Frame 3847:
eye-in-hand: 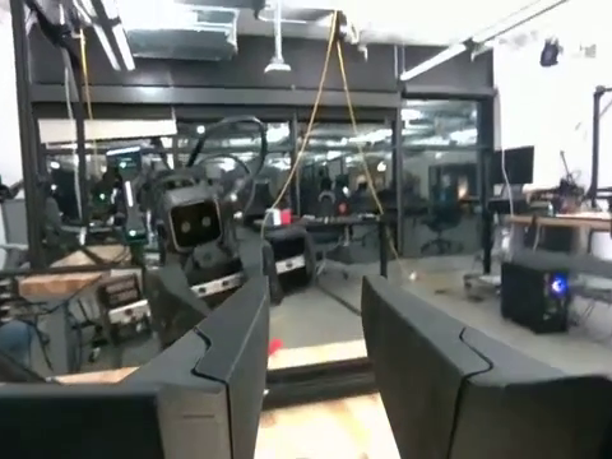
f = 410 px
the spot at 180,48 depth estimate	3.98 m.
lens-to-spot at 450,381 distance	0.06 m.
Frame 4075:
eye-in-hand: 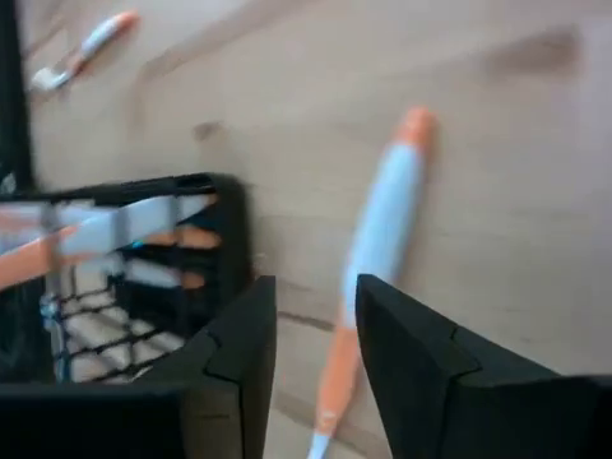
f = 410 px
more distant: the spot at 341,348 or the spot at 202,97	The spot at 202,97.
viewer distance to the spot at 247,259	0.18 m.
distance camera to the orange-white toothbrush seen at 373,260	0.13 m.
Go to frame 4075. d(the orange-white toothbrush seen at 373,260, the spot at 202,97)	0.12 m.
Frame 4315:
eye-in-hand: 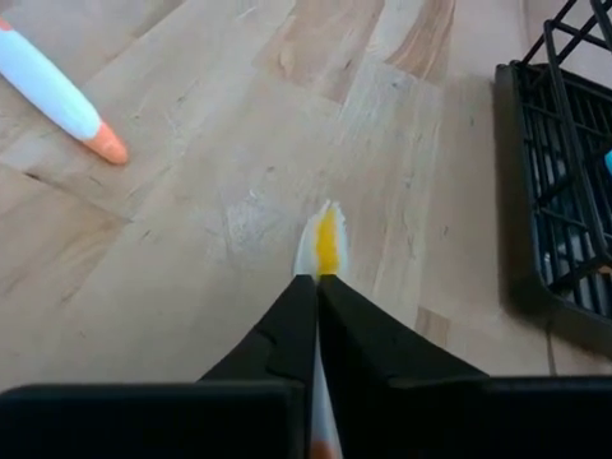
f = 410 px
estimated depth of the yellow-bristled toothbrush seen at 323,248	0.13 m.
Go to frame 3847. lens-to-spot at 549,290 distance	2.96 m.
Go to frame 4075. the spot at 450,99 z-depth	0.12 m.
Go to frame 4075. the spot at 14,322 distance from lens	0.48 m.
